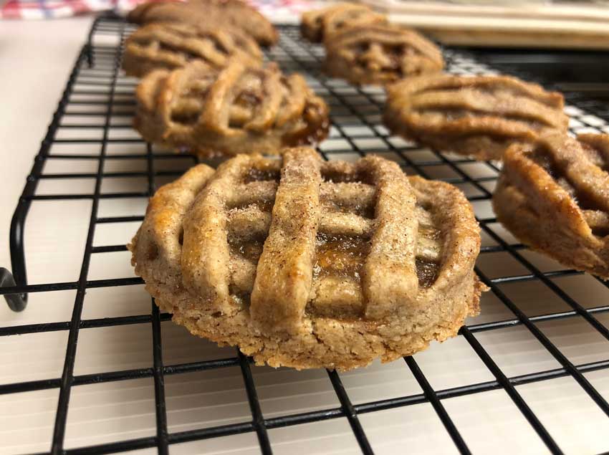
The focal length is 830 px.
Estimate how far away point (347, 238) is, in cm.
18.6
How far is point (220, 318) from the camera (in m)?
0.174
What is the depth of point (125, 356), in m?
0.189
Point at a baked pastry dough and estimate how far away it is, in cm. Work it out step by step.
Location: (312, 259)
Edge pixels: (132, 245), (473, 271)
Apparent size = √((473 − 132)² + (271 − 245)²) = 342 px
Actual size ≈ 7.4 cm
Distance = focal length × actual size / apparent size = 830 × 7.4 / 342 = 18.0 cm
